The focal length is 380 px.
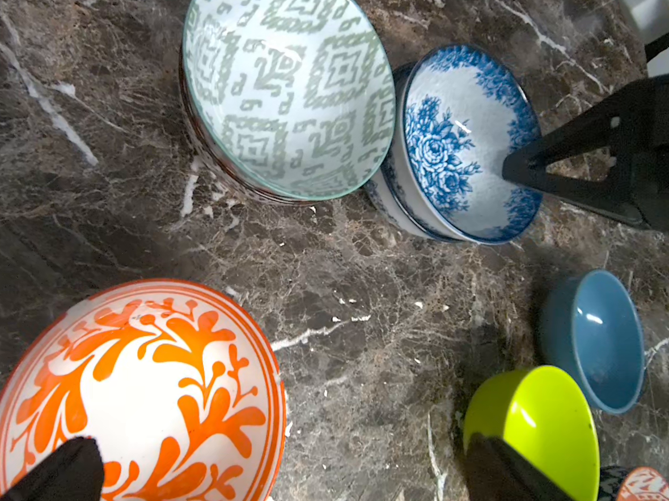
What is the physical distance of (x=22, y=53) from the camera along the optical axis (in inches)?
7.05

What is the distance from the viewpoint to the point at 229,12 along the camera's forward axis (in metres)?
0.188

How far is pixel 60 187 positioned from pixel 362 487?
254 millimetres

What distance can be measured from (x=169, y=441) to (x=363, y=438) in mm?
135

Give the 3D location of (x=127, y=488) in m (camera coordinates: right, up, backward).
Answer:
(-0.097, -0.104, -0.169)

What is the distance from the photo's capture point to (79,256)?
0.184 metres

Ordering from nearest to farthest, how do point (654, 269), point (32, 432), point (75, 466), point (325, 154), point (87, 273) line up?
1. point (75, 466)
2. point (32, 432)
3. point (87, 273)
4. point (325, 154)
5. point (654, 269)

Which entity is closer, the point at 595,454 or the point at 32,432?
the point at 32,432

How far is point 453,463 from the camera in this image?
31.1 cm

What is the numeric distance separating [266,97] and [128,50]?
0.087 metres

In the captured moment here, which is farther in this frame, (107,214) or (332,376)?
(332,376)

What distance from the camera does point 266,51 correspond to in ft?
0.720

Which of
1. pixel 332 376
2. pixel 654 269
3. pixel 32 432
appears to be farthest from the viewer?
pixel 654 269

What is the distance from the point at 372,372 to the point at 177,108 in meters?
0.212

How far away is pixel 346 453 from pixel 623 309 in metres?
0.312

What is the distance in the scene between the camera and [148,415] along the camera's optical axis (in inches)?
7.16

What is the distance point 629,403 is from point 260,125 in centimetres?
38.9

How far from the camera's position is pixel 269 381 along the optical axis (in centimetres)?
17.9

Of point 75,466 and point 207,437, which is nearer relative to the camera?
point 75,466

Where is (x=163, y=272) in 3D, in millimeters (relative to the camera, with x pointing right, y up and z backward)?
(-98, -12, -207)

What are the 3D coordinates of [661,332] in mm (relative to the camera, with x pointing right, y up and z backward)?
(397, -94, -535)

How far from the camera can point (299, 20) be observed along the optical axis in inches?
8.44

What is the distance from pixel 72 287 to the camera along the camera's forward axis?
0.180m
